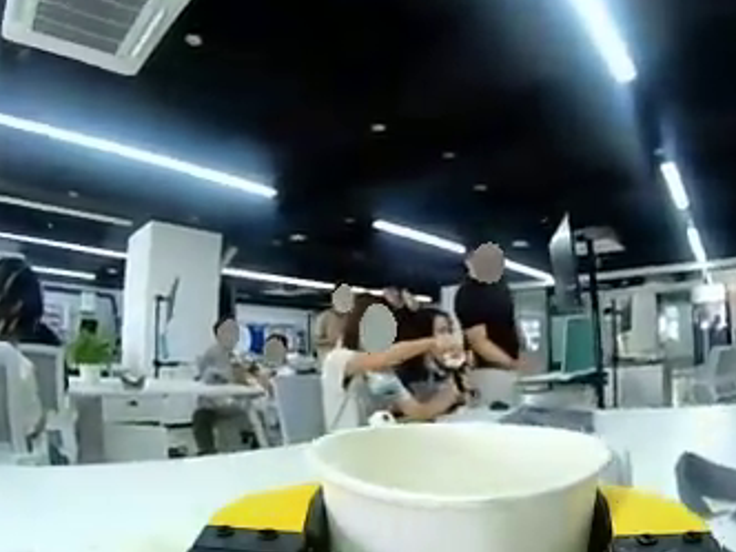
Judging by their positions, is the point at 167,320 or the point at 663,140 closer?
the point at 663,140

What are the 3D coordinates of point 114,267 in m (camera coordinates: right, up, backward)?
(-3.812, 0.132, -6.264)

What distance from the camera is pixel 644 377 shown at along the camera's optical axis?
13.452ft

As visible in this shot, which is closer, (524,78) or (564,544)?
(564,544)

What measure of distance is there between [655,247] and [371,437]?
579.1cm

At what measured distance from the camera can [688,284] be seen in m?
4.850

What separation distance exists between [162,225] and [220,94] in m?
3.068

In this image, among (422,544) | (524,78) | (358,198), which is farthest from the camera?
(358,198)

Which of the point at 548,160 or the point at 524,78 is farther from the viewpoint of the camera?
the point at 548,160

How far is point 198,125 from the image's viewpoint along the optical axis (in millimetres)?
3269

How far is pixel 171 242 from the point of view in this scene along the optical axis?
5.533 metres

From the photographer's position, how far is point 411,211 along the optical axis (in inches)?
197.63

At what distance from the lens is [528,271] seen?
5.407 m

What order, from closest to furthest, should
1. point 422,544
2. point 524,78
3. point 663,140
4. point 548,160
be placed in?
1. point 422,544
2. point 524,78
3. point 663,140
4. point 548,160

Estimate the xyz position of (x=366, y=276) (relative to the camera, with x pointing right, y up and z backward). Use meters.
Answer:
(-0.016, -0.001, -5.858)

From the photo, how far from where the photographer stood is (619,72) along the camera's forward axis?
2240 millimetres

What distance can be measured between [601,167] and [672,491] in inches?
146.57

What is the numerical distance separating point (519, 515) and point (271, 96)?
320.5 cm

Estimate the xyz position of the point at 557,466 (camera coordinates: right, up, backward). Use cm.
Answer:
(4.7, -5.0, -10.7)

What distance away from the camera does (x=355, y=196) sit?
4638 mm

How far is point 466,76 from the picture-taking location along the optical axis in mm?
2678

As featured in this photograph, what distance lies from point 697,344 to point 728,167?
92.46 inches
